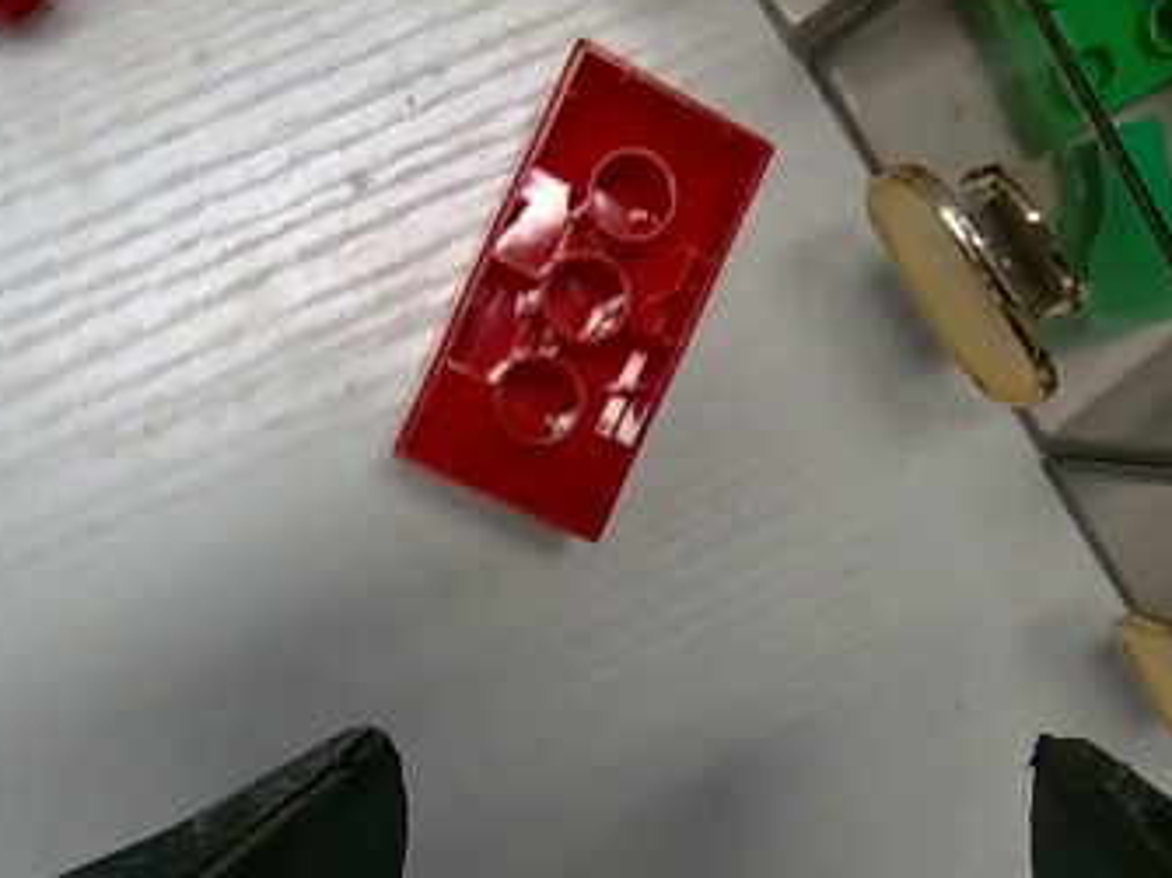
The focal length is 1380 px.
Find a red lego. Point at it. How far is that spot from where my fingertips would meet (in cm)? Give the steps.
Where the fingertips would meet: at (711, 766), depth ~ 14.9 cm
Red lego: at (634, 187), depth ~ 19.5 cm
Ahead = object depth - fingertip depth = 19.5 - 14.9 = 4.6 cm
Right of the fingertips ~ -1.3 cm
Down from the fingertips ~ -7.7 cm
Total distance = sqrt(ahead**2 + right**2 + down**2) = sqrt(4.6**2 + (-1.3)**2 + (-7.7)**2) = 9.1 cm
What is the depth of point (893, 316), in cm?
22.9
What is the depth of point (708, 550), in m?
0.226
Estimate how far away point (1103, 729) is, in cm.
25.1
